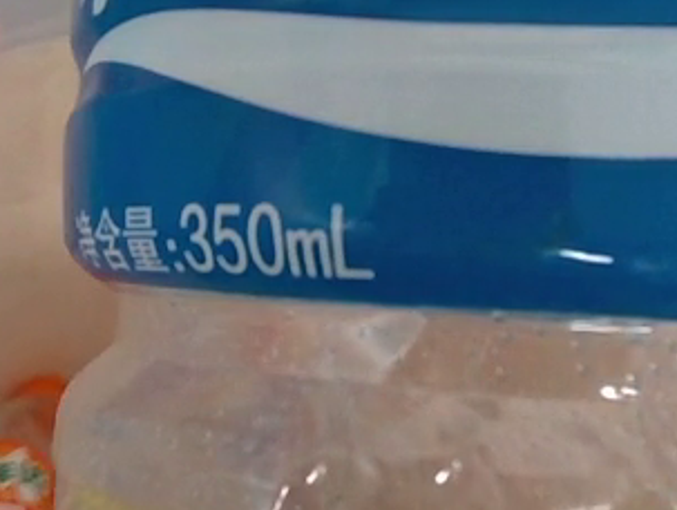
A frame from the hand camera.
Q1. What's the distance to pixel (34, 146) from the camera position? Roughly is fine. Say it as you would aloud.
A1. Thirty-one centimetres.

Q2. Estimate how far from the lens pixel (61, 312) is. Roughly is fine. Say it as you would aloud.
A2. Thirty-seven centimetres.

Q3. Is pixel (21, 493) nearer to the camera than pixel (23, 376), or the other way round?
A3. Pixel (21, 493).

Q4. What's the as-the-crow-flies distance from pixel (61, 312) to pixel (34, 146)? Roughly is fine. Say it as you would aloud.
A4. Nine centimetres.

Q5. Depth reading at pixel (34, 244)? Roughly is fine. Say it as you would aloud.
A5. Thirty-four centimetres.

